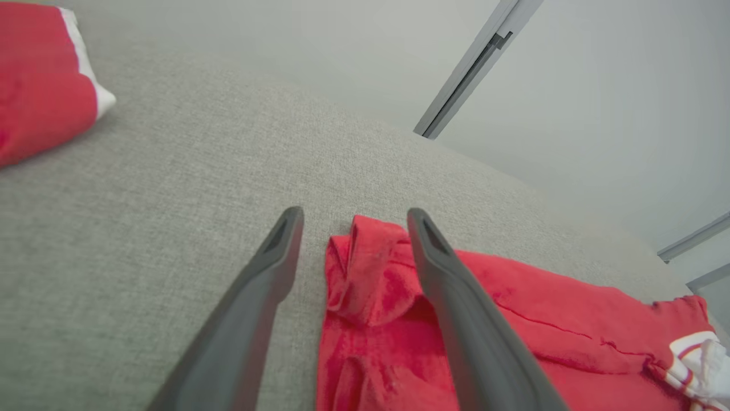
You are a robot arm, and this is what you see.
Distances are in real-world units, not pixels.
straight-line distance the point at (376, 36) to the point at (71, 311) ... 22.7 inches.
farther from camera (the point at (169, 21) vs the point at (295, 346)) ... The point at (169, 21).
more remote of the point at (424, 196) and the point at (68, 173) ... The point at (424, 196).
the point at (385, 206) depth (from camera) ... 8.2 inches.
